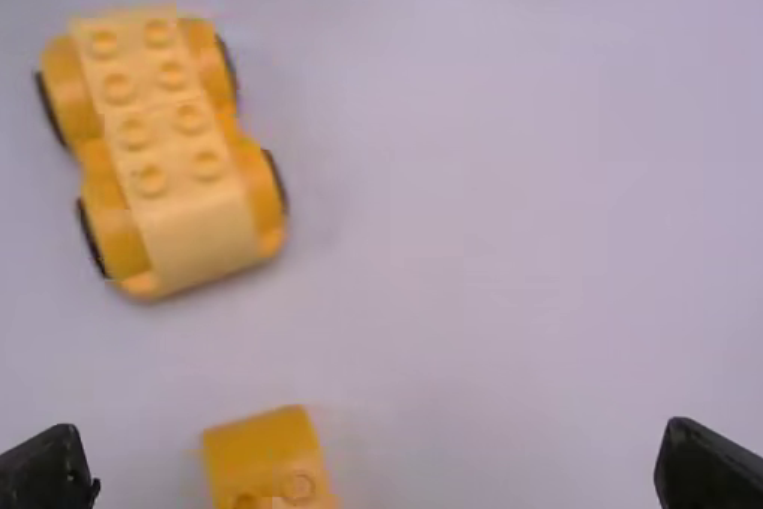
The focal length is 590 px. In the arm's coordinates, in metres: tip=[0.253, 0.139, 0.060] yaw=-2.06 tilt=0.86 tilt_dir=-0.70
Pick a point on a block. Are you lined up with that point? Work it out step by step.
Block: at (276, 503)
Spot straight below the gripper: (314, 465)
Offset right in the picture ≈ -0.010 m
Offset up in the picture ≈ -0.009 m
Picture right, in the arm's axes = (cos(yaw), sin(yaw)) = (cos(-2.06), sin(-2.06)) = (-0.470, -0.883)
Picture up, in the arm's axes = (-sin(yaw), cos(yaw)) = (0.883, -0.470)
Move = offset right × picture right + offset up × picture up = -0.010 × (-0.470, -0.883) + (-0.009) × (0.883, -0.470) = (-0.003, 0.013) m
Goal = tip + move = (0.253, 0.139) + (-0.003, 0.013) = (0.250, 0.152) m
Distance to move = √((-0.003)² + 0.013²) = 0.013 m
Lined up (within 0.02 m)? 0.013 < 0.02, so yes
